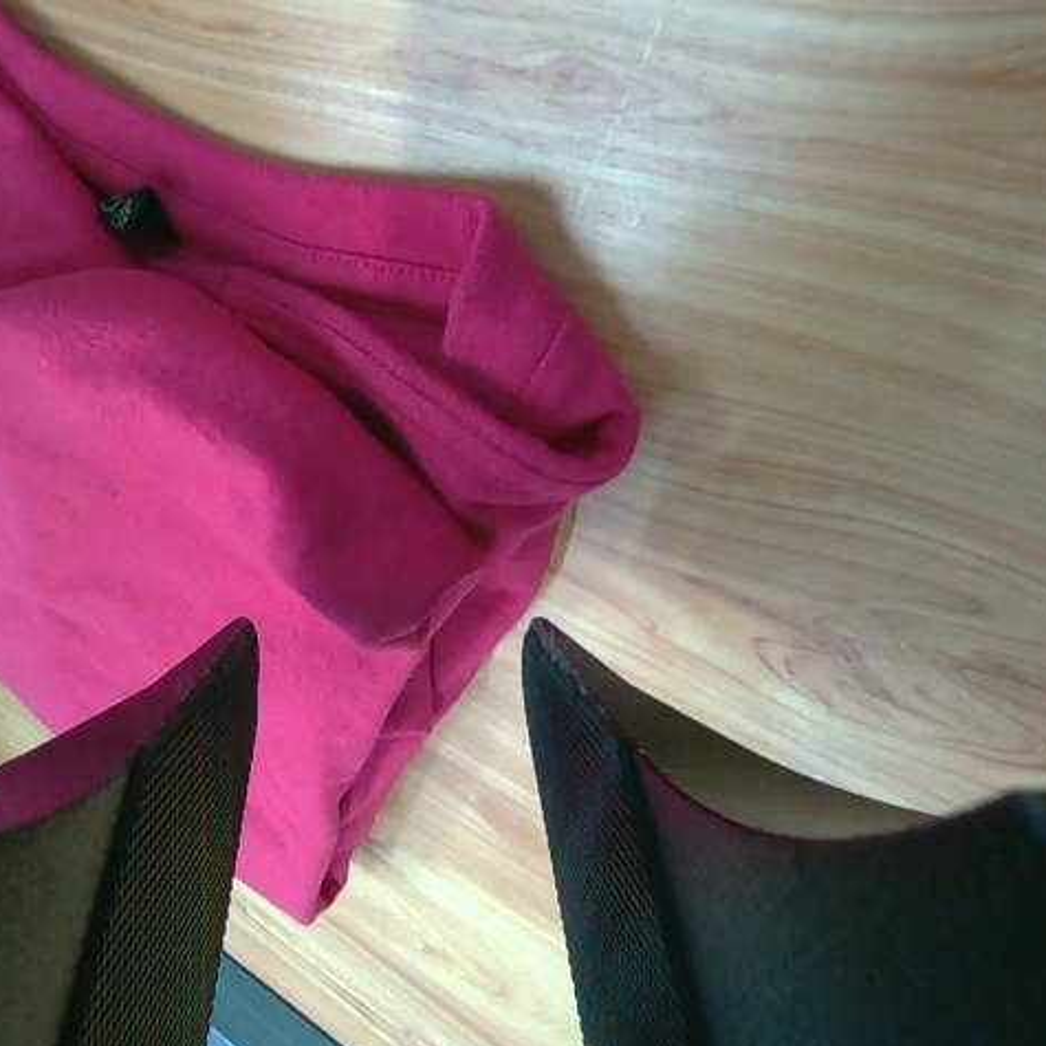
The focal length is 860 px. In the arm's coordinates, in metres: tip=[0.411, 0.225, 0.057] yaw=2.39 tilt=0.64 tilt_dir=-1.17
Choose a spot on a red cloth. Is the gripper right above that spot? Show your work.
Red cloth: at (322, 423)
Spot straight below the gripper: (391, 641)
Gap right in the picture ≈ -0.021 m
Gap up in the picture ≈ 0.033 m
Picture right, in the arm's axes = (cos(yaw), sin(yaw)) = (cos(2.39), sin(2.39)) = (-0.731, 0.683)
Picture up, in the arm's axes = (-sin(yaw), cos(yaw)) = (-0.683, -0.731)
Move = gap right × picture right + gap up × picture up = -0.021 × (-0.731, 0.683) + 0.033 × (-0.683, -0.731) = (-0.007, -0.038) m
New position = tip + move = (0.411, 0.225) + (-0.007, -0.038) = (0.404, 0.187) m
Length of the move = √((-0.007)² + (-0.038)²) = 0.039 m
Lined up (within 0.02 m)? 0.039 ≥ 0.02, so no
